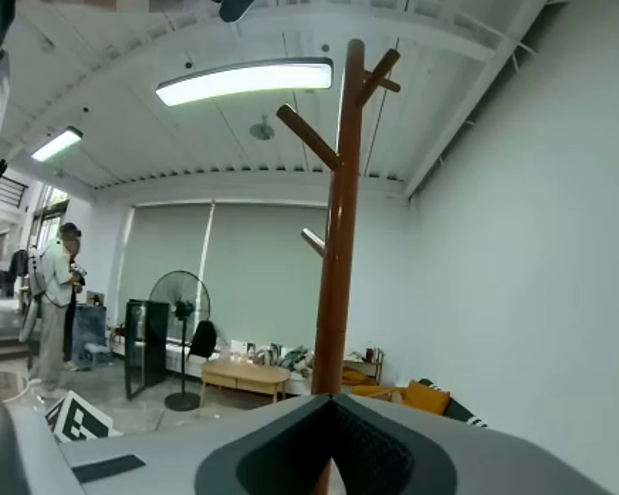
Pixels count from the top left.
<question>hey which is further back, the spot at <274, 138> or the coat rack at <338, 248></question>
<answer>the spot at <274, 138></answer>
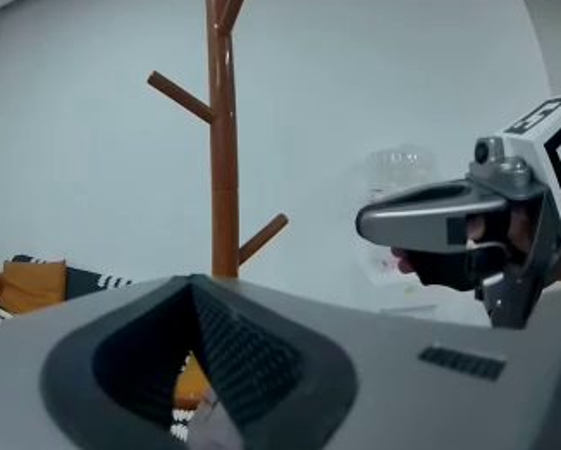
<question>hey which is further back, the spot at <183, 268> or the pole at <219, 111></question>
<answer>the spot at <183, 268></answer>
